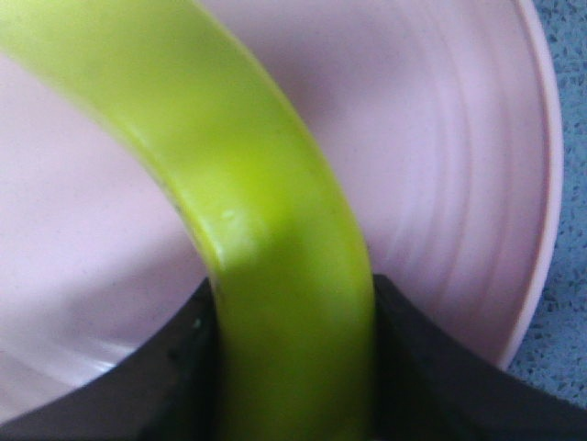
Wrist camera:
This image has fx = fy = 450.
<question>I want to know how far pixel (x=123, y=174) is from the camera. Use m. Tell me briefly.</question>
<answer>Around 0.128 metres.</answer>
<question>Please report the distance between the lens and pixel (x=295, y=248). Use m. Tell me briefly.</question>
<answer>Roughly 0.086 metres.</answer>
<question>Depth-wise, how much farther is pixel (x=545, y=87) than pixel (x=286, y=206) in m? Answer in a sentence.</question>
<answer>It's 0.028 metres farther away.</answer>
